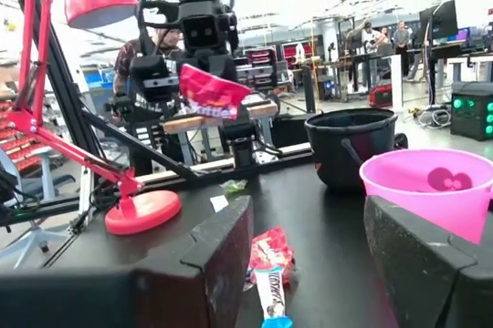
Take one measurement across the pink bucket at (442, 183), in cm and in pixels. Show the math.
Actual span ≈ 14.3 cm
Edges: (379, 155), (488, 204)
Span in pixels = sqrt((488 - 379)^2 + (204 - 155)^2) = 120 px
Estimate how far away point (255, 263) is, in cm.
40.2
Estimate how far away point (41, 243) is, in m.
2.26
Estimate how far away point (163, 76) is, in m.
0.39
